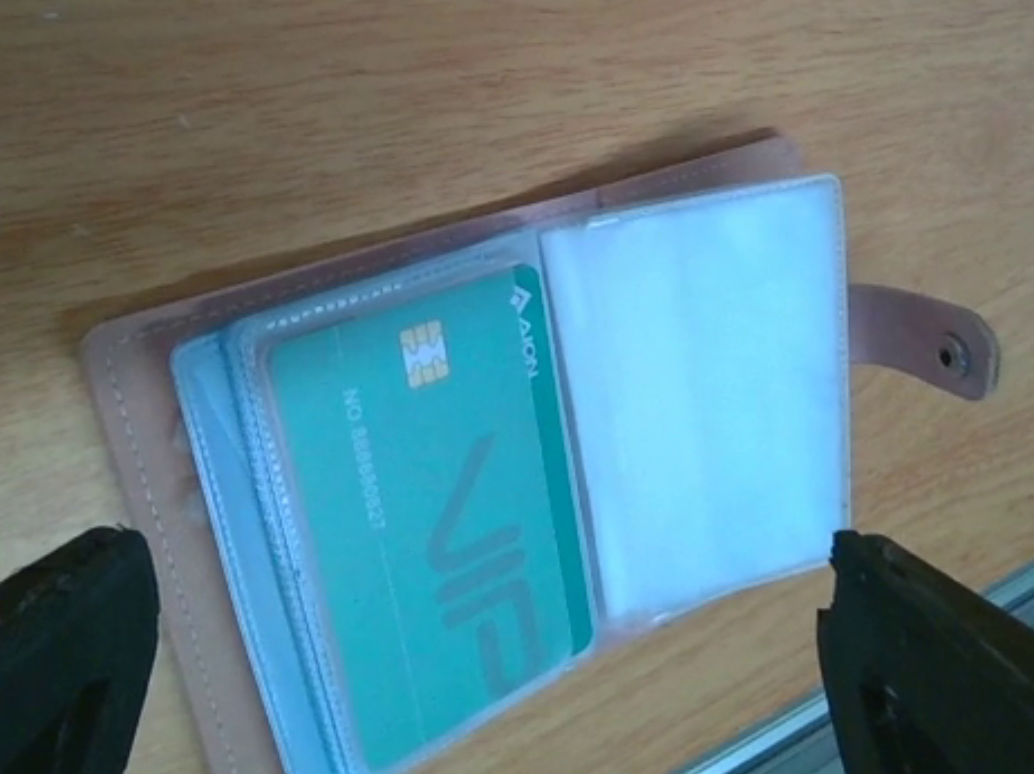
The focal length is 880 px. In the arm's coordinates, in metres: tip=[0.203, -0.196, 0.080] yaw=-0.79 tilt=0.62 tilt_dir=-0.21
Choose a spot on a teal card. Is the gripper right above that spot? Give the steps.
Teal card: pixel (421, 412)
Where the gripper would land: (306, 431)
Gap right in the image ≈ 0.021 m
Gap up in the image ≈ 0.000 m
Image right, in the arm's axes = (cos(yaw), sin(yaw)) = (cos(-0.79), sin(-0.79)) = (0.704, -0.710)
Image up, in the arm's axes = (-sin(yaw), cos(yaw)) = (0.710, 0.704)
Move = gap right × image right + gap up × image up = 0.021 × (0.704, -0.710) + 0.000 × (0.710, 0.704) = (0.015, -0.015) m
Goal = tip + move = (0.203, -0.196) + (0.015, -0.015) = (0.218, -0.211) m
Distance to move = √(0.015² + (-0.015)²) = 0.021 m
Lined up (within 0.02 m)? 0.021 ≥ 0.02, so no
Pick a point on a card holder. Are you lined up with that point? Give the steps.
Card holder: pixel (247, 573)
Where the gripper would land: (306, 431)
Gap right in the image ≈ -0.009 m
Gap up in the image ≈ -0.025 m
Image right, in the arm's axes = (cos(yaw), sin(yaw)) = (cos(-0.79), sin(-0.79)) = (0.704, -0.710)
Image up, in the arm's axes = (-sin(yaw), cos(yaw)) = (0.710, 0.704)
Move = gap right × image right + gap up × image up = -0.009 × (0.704, -0.710) + (-0.025) × (0.710, 0.704) = (-0.024, -0.011) m
Goal = tip + move = (0.203, -0.196) + (-0.024, -0.011) = (0.179, -0.207) m
Distance to move = √((-0.024)² + (-0.011)²) = 0.026 m
Lined up (within 0.02 m)? 0.026 ≥ 0.02, so no
